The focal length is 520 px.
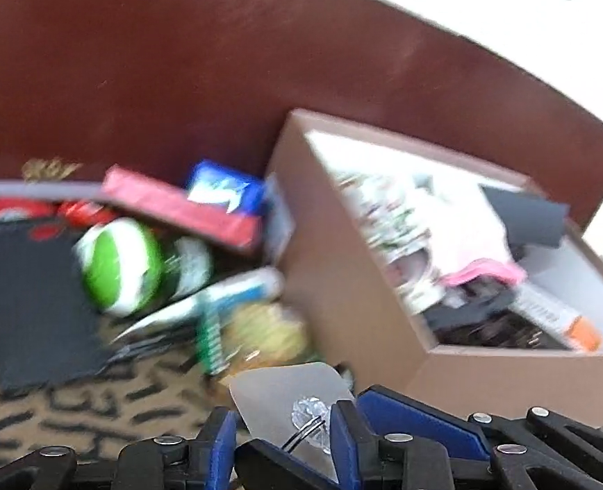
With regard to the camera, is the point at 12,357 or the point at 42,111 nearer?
the point at 12,357

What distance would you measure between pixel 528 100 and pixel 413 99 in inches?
5.88

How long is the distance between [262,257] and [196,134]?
0.12 m

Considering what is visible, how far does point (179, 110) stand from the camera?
0.41 m

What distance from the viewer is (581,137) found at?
0.57 metres

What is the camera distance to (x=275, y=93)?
0.43 metres

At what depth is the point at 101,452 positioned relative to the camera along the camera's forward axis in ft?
0.81

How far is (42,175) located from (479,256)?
1.167ft

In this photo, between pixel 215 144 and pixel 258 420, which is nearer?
pixel 258 420

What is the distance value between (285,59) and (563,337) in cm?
31.9

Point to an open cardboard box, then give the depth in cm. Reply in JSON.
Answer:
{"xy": [370, 302], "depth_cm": 28.9}

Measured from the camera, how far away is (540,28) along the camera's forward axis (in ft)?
1.67

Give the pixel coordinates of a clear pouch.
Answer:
(283,402)

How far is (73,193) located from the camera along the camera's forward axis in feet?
1.30

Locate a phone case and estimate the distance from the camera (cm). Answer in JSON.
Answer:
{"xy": [37, 296], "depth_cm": 29.9}

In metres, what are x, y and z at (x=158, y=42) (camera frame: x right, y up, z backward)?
(-0.108, 0.158, -0.370)

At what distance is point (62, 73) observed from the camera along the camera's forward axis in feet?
1.17

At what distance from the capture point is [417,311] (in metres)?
0.31

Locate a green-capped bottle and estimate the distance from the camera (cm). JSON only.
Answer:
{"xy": [120, 267], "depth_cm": 31.2}

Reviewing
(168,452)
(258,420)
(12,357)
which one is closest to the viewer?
(168,452)

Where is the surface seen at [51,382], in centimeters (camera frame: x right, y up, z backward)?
(-14.0, -7.5, -25.9)
